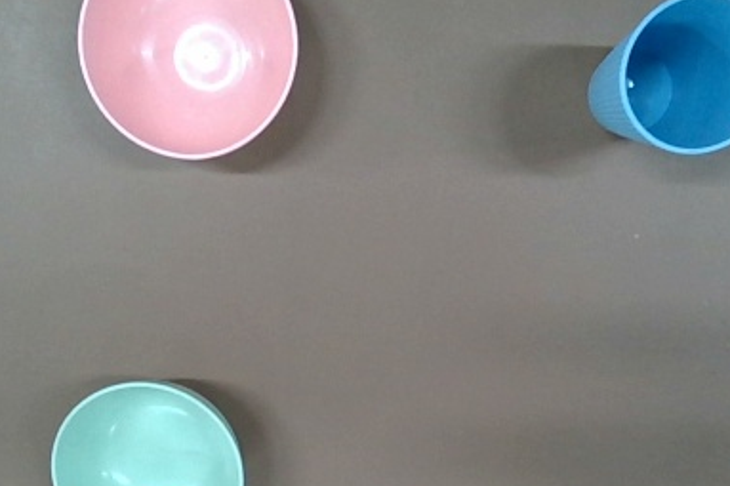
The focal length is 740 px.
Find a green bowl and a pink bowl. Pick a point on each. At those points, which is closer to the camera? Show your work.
Green bowl: at (147, 465), depth: about 55.9 cm
Pink bowl: at (185, 20), depth: about 48.1 cm
Depths: 48.1 < 55.9
Closer to the camera: pink bowl
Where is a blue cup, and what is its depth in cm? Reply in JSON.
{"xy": [687, 84], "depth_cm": 46.3}
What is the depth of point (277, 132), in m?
0.507
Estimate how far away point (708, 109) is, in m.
0.437
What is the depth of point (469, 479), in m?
0.552
